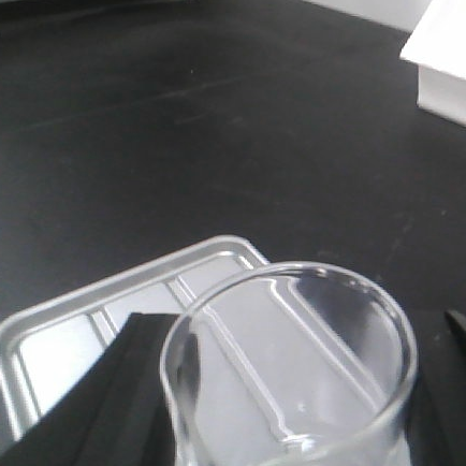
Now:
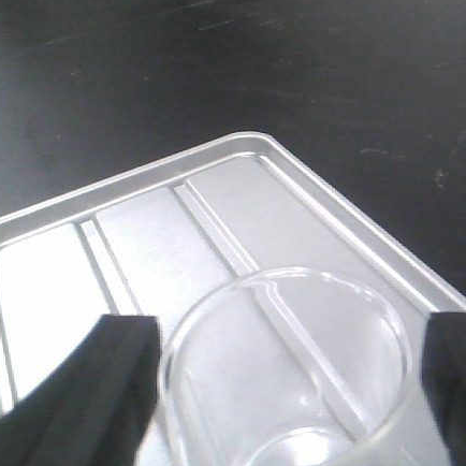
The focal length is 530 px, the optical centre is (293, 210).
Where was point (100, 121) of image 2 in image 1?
[95, 214]
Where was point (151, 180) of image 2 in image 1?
[149, 276]
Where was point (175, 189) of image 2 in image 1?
[169, 284]
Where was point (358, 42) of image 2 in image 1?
[312, 148]
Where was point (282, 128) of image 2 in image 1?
[253, 228]
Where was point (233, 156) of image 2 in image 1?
[215, 255]
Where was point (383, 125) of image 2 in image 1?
[335, 231]
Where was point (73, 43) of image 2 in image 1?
[59, 128]
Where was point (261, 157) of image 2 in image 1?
[239, 257]
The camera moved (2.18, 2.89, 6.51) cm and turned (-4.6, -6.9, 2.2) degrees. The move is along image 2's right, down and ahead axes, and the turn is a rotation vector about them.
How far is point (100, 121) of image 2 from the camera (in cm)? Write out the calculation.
Same point in image 1: (95, 214)
Lens distortion: small
Without the rotation = (95, 214) rotated by (4.6, 6.9, -2.2) degrees = (164, 178)
Parallax in x = 164 − 100 = 64 px
Pixels from centre = 164 − 293 = -129 px
Depth = (focal length × move right − pixels from centre × move ahead) / parallax = (530 × 2.18 − (-129) × 6.51) / 64 = (1155.4 − (-839.79)) / 64 = 1995.19 / 64 = 31.2 cm
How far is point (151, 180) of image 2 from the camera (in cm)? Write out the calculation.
Same point in image 1: (149, 276)
Lens distortion: small
Without the rotation = (149, 276) rotated by (4.6, 6.9, -2.2) degrees = (218, 236)
Parallax in x = 218 − 151 = 67 px
Pixels from centre = 218 − 293 = -75 px
Depth = (focal length × move right − pixels from centre × move ahead) / parallax = (530 × 2.18 − (-75) × 6.51) / 67 = (1155.4 − (-488.25)) / 67 = 1643.65 / 67 = 24.5 cm
